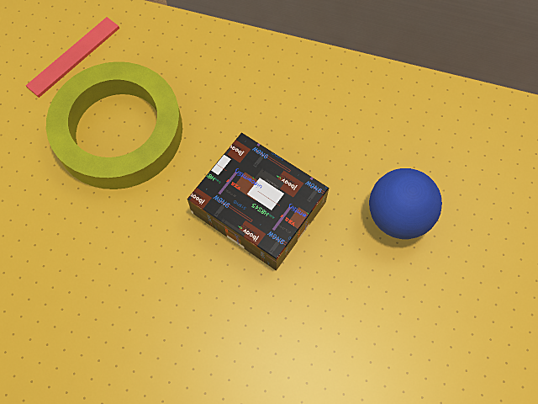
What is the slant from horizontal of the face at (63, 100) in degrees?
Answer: 0 deg
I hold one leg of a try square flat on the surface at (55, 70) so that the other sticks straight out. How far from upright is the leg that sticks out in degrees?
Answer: 0 deg
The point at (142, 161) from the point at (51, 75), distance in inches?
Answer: 5 inches
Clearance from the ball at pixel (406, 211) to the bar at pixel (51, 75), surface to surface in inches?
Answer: 11 inches
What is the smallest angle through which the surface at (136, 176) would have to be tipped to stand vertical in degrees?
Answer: 1 deg
